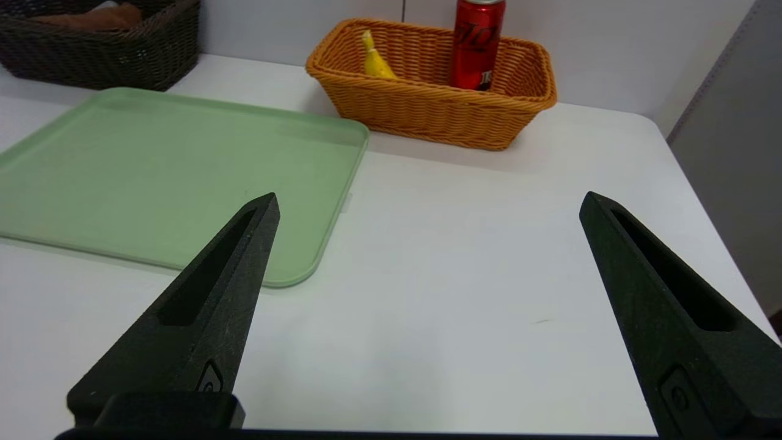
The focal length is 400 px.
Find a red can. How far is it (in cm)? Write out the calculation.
Location: (465, 75)
Opposite edges: (453, 41), (498, 45)
Apparent size = sqrt((498 - 453)^2 + (45 - 41)^2) = 45 px
Actual size ≈ 5.4 cm
Depth = focal length * actual size / apparent size = 400 * 5.4 / 45 = 48.0 cm
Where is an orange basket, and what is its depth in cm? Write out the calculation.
Location: (413, 107)
Opposite edges: (306, 67), (555, 101)
Apparent size = sqrt((555 - 306)^2 + (101 - 67)^2) = 251 px
Actual size ≈ 28.3 cm
Depth = focal length * actual size / apparent size = 400 * 28.3 / 251 = 45.1 cm
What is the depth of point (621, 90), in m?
0.587
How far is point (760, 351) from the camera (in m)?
0.067
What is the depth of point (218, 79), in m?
0.608
